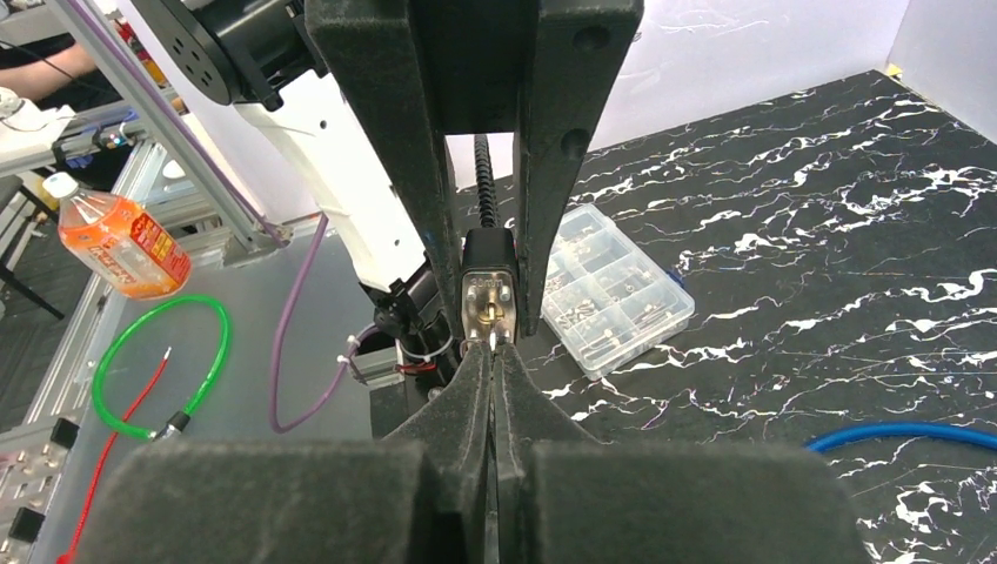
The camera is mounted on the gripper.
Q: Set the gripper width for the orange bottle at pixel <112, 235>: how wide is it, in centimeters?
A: approximately 10.4 cm
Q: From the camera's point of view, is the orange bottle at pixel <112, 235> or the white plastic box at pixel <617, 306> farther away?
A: the orange bottle
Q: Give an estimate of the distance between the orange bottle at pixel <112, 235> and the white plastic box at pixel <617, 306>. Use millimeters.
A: approximately 645 mm
